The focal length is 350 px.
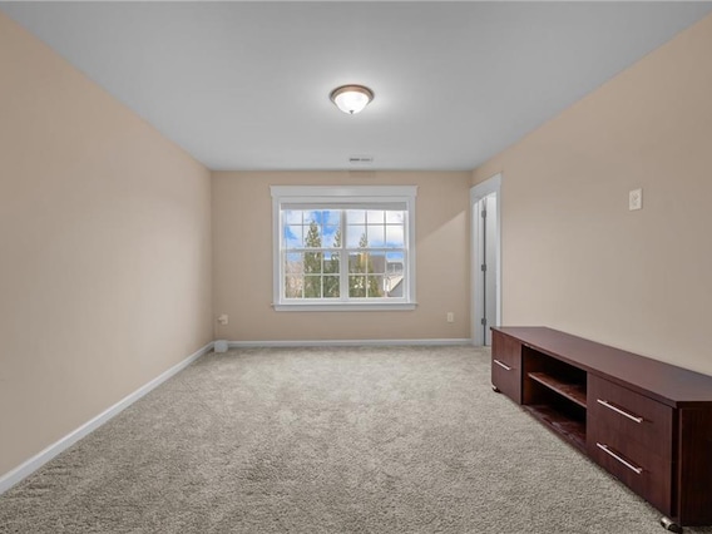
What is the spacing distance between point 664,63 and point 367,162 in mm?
2872

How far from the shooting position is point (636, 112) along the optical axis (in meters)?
2.37

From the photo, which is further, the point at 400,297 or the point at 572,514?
the point at 400,297

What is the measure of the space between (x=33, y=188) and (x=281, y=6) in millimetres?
1691

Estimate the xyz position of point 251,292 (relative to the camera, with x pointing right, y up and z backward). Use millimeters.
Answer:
(-1469, -359, -4849)

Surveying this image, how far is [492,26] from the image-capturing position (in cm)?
195

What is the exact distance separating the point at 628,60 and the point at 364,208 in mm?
3184

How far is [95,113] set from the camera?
243cm

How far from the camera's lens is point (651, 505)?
1734mm

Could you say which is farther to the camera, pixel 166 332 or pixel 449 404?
pixel 166 332

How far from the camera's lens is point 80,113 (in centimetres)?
227

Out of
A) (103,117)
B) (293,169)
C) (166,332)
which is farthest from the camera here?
(293,169)

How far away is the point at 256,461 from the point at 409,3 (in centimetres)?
260

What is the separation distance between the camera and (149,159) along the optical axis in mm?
3166

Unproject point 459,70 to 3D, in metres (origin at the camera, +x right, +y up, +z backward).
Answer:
(0.68, 1.30, -2.38)

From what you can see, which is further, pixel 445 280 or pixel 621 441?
pixel 445 280

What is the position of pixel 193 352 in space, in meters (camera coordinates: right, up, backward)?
(-1.96, -1.03, -4.15)

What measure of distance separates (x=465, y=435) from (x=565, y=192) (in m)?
2.16

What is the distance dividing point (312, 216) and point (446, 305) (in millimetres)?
2286

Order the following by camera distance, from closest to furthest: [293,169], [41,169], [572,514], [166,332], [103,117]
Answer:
[572,514] → [41,169] → [103,117] → [166,332] → [293,169]

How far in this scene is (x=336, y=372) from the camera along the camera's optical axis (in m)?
3.72

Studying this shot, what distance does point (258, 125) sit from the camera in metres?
3.23

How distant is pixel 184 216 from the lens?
394 centimetres
